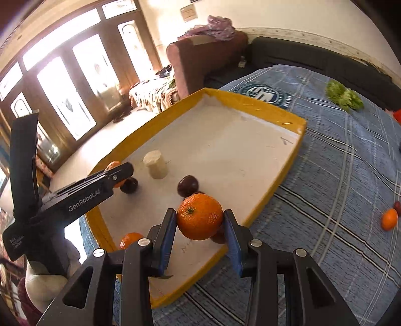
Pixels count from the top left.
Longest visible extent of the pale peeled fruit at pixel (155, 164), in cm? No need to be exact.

4 cm

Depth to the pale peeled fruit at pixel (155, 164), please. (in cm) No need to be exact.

20 cm

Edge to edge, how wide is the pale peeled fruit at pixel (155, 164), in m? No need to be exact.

0.03 m

